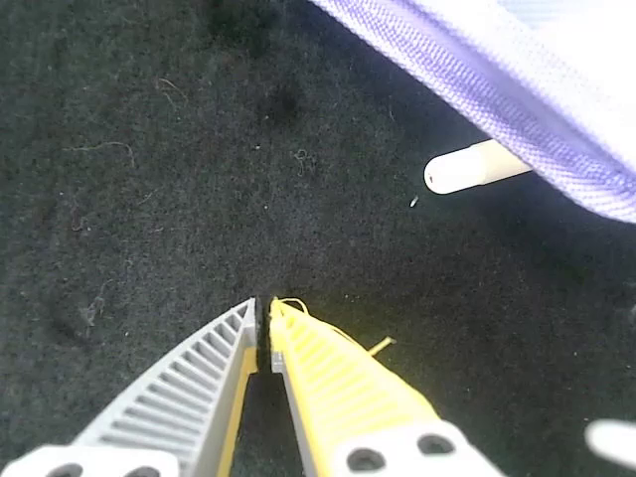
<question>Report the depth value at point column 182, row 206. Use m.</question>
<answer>0.156 m</answer>
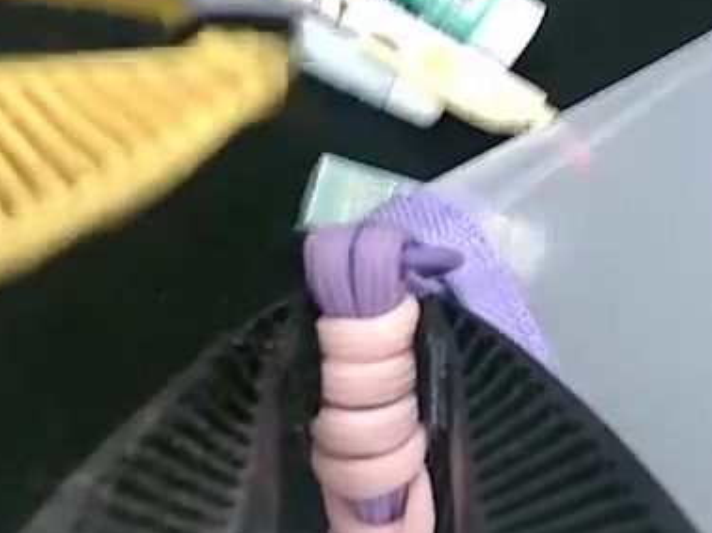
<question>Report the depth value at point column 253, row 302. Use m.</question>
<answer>0.203 m</answer>
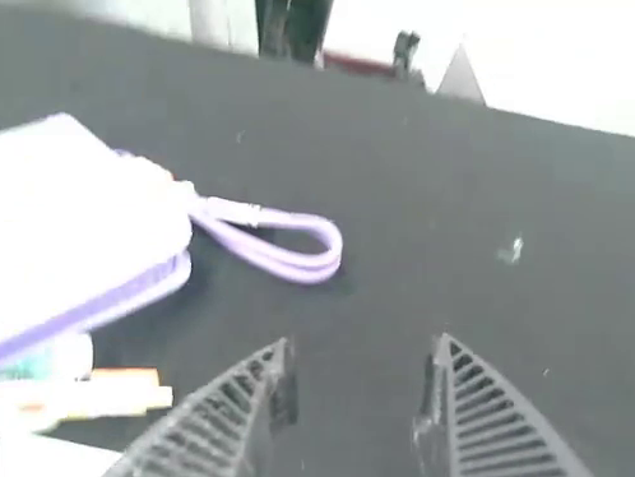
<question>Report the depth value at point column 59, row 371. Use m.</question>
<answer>0.243 m</answer>
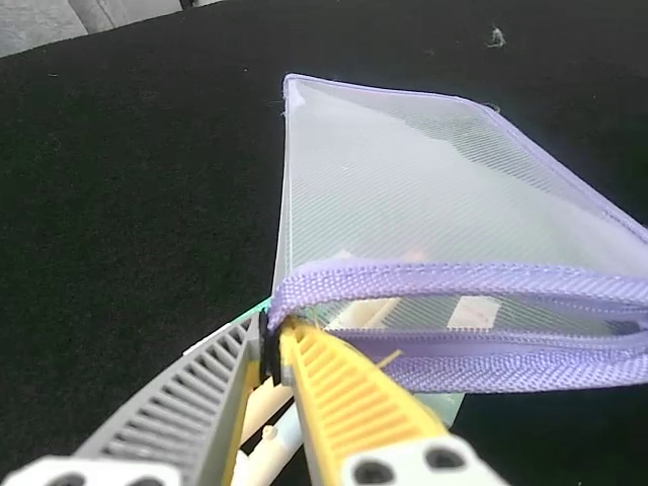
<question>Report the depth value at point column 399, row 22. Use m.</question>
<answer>0.401 m</answer>
